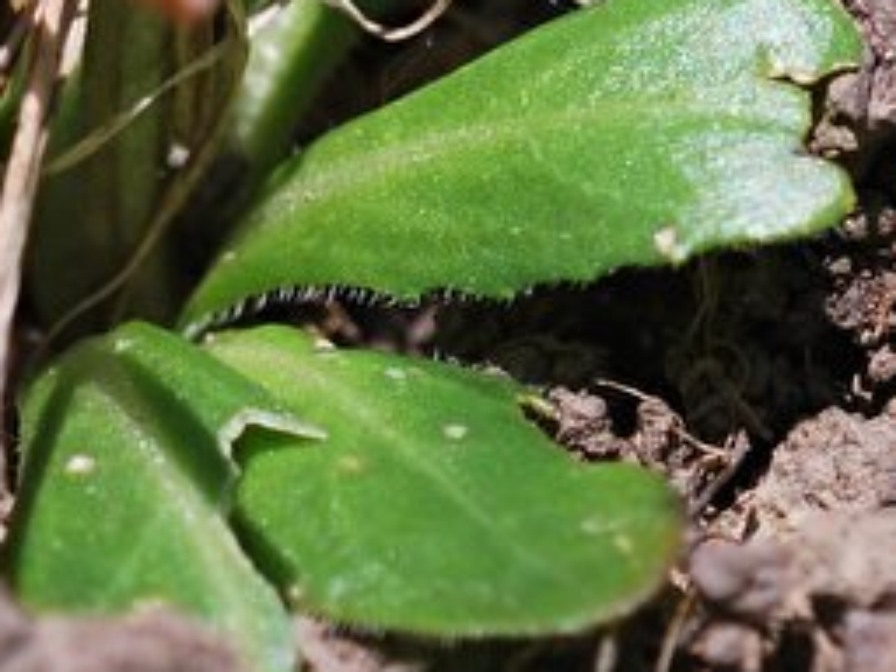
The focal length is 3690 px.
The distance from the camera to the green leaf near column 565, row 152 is 13.9 centimetres.
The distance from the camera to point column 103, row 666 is 11.6 centimetres.
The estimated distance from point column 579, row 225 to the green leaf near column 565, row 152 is 0.3 centimetres.
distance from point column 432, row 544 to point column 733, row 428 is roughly 1.9 centimetres
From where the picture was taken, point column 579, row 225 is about 13.8 centimetres away.
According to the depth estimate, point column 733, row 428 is 14.2 centimetres from the camera.
